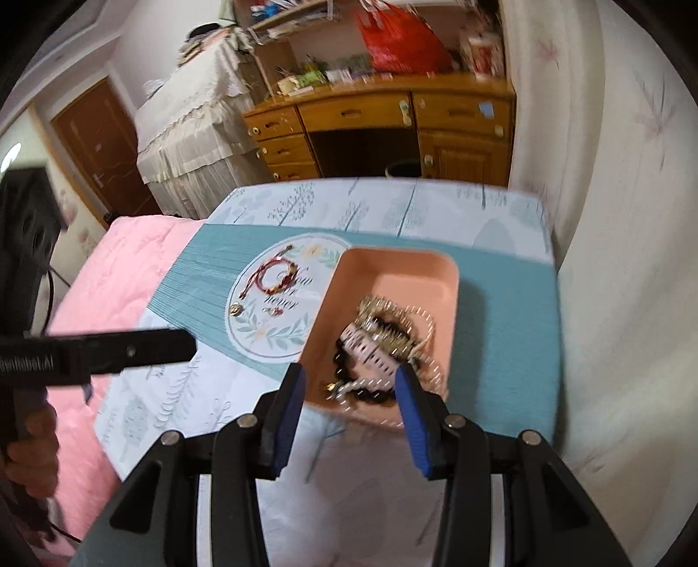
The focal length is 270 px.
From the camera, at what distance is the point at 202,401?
283mm

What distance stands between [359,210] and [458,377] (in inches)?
11.33

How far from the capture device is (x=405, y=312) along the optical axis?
281 millimetres

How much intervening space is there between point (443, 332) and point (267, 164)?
4.482ft

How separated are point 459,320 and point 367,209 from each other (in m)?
0.23

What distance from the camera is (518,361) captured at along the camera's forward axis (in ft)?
0.73

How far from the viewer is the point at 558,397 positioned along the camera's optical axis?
7.48 inches

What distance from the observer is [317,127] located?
951mm

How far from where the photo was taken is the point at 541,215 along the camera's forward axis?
313 mm

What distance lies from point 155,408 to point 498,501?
1.429 feet

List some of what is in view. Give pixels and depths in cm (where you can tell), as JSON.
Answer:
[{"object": "curtain", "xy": [611, 262]}, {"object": "pink tray", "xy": [393, 271], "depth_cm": 30.7}]

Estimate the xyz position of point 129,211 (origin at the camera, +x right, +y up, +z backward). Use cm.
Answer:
(-268.4, 108.0, -228.1)

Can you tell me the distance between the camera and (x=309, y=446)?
0.23 meters

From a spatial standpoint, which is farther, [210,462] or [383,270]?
[383,270]

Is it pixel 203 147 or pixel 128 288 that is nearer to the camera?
pixel 128 288

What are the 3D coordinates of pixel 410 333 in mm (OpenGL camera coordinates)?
(60, -32, -262)

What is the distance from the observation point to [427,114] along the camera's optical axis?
0.72m

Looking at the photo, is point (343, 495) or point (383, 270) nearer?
point (343, 495)
